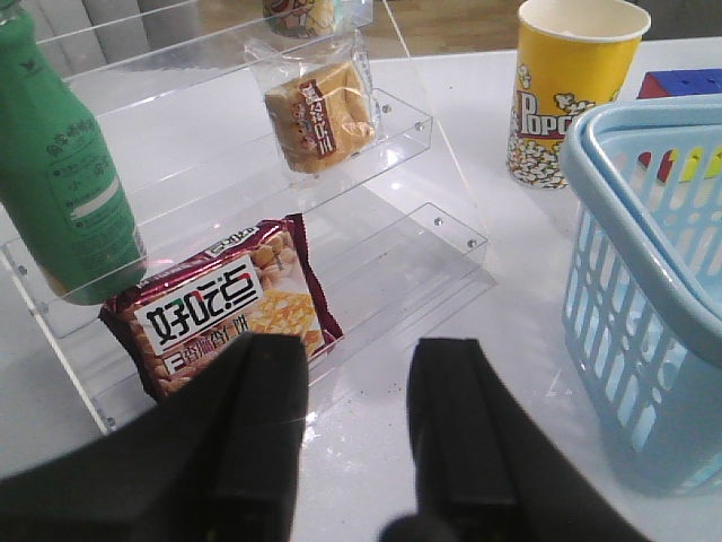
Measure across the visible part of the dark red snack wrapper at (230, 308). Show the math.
Physical size: about 14.0 cm
Opposite edges: (123, 346), (317, 279)
Size in pixels = sqrt((317 - 123)^2 + (346 - 279)^2) = 205 px
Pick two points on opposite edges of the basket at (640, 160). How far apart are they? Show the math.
Physical size: about 26.2 cm
Opposite edges: (641, 101), (641, 487)
Size in pixels = 487 - 101 = 386 px
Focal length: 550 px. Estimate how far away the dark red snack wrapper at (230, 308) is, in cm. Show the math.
Distance = focal length * physical size / size in pixels = 550 * 14.0 / 205 = 37.6 cm
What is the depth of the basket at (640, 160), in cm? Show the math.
Distance = focal length * physical size / size in pixels = 550 * 26.2 / 386 = 37.3 cm
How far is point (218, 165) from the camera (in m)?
0.669
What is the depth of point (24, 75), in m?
0.284
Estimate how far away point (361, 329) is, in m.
0.483
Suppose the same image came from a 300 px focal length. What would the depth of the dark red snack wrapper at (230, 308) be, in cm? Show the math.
Distance = focal length * physical size / size in pixels = 300 * 14.0 / 205 = 20.5 cm
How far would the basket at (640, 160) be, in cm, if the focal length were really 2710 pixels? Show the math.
Distance = focal length * physical size / size in pixels = 2710 * 26.2 / 386 = 183.9 cm
